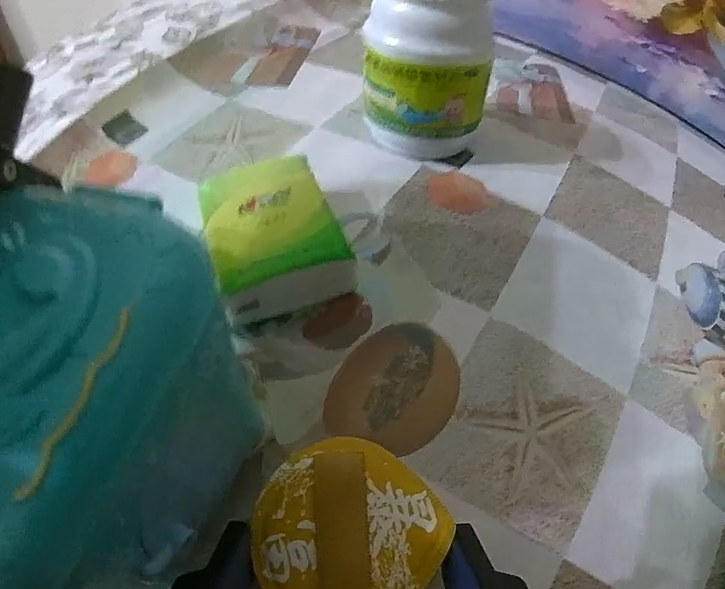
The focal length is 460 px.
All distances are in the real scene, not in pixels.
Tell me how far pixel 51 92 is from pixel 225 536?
41.7cm

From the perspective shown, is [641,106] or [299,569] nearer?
[299,569]

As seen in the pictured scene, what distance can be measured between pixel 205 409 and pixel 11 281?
0.047 metres

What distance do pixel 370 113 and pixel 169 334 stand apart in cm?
18.4

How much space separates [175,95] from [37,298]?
235 mm

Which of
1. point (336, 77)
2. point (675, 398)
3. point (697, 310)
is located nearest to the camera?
point (675, 398)

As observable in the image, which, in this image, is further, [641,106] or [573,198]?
[641,106]

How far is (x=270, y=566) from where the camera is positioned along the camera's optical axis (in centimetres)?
9.7

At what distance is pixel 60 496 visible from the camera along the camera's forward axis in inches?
1.98

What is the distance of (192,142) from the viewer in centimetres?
23.5

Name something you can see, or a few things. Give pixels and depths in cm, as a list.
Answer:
- soft yellow pouch [348, 547]: 9.8 cm
- white pill bottle [430, 51]: 17.5 cm
- green tissue pack [280, 231]: 16.2 cm

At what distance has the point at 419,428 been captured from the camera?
0.145 meters

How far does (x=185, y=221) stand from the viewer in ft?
0.655

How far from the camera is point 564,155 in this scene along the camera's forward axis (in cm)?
23.8

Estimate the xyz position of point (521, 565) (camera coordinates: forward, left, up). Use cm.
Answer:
(11.8, -5.0, -8.0)

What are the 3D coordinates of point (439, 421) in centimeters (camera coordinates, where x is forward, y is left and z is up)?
(14.6, -2.6, -4.1)

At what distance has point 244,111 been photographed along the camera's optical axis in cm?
25.3

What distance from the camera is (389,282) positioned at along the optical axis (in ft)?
0.589
